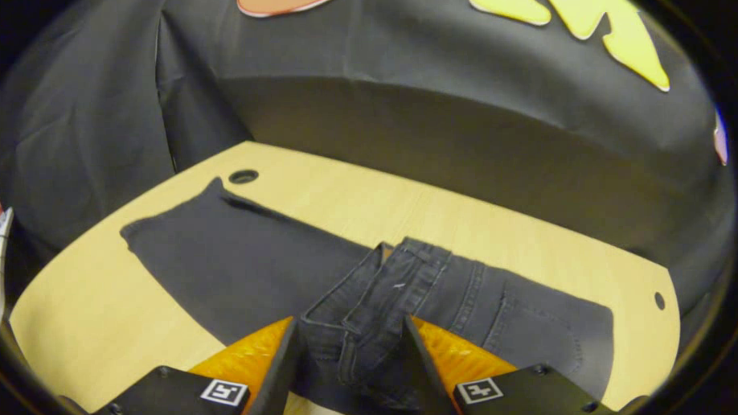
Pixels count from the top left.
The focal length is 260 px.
d(pixel x=228, y=240, the cuffs located at x=211, y=203) (inches): 4
Distance (pixel x=517, y=169, pixel x=285, y=267) (inches): 14
pixel x=362, y=82/pixel x=228, y=240 closer to camera: pixel x=228, y=240
